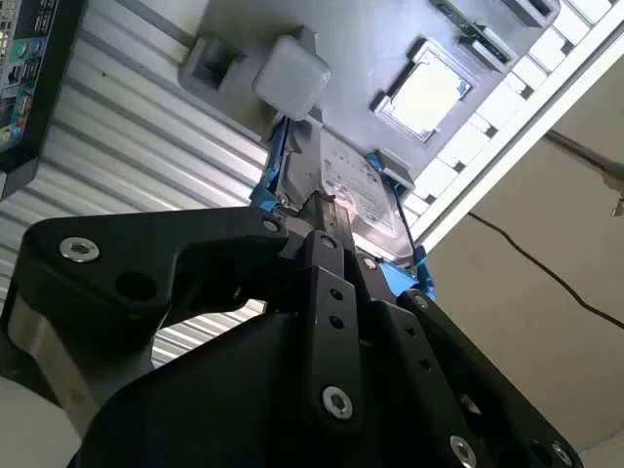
The point at <487, 286>: how much farther than the disk at <367, 195>?
Answer: Approximately 124 cm.
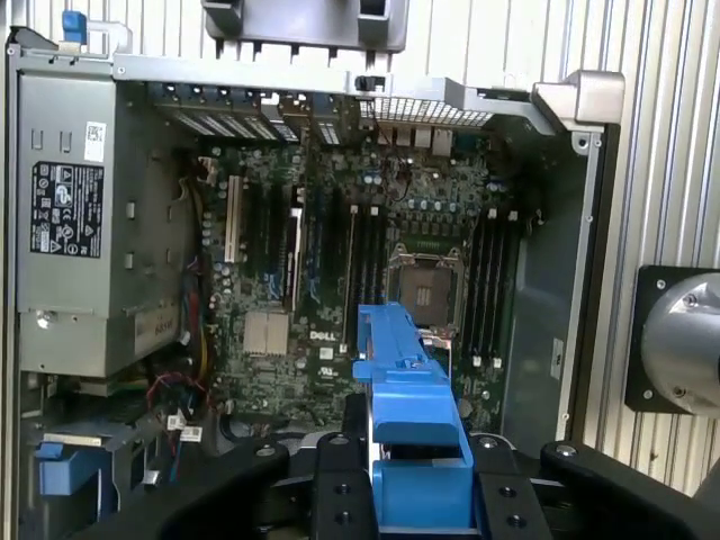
The point at <42, 294>: how much farther than the blue bracket at <411, 428>?
Answer: Approximately 21 cm.
